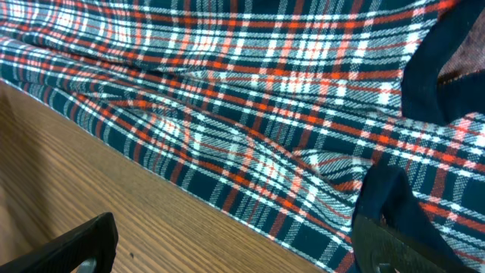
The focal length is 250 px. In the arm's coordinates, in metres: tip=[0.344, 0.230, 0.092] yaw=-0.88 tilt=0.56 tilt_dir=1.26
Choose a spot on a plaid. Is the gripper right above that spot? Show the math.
Plaid: at (238, 92)
Where the gripper would land: (278, 189)
Gap right in the image ≈ -0.036 m
Gap up in the image ≈ 0.075 m
Image right, in the arm's axes = (cos(yaw), sin(yaw)) = (cos(-0.88), sin(-0.88)) = (0.637, -0.771)
Image up, in the arm's axes = (-sin(yaw), cos(yaw)) = (0.771, 0.637)
Move = gap right * image right + gap up * image up = -0.036 * (0.637, -0.771) + 0.075 * (0.771, 0.637) = (0.035, 0.076) m
New position = tip + move = (0.344, 0.230) + (0.035, 0.076) = (0.379, 0.306) m
Distance to move = sqrt(0.035^2 + 0.076^2) = 0.084 m
Lined up (within 0.02 m)? 0.084 >= 0.02, so no
